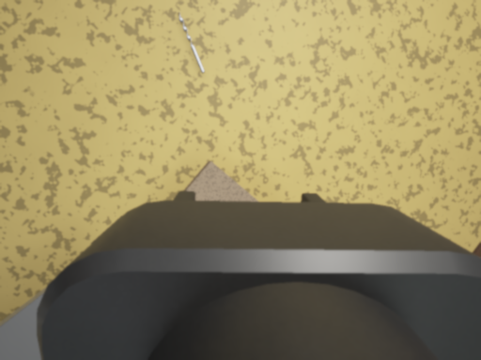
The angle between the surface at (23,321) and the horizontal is 0 degrees.
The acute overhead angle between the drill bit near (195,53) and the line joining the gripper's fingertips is 66 degrees.
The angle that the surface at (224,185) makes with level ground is 0 degrees.
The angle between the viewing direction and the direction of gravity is 11 degrees.
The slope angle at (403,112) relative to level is 0 degrees.
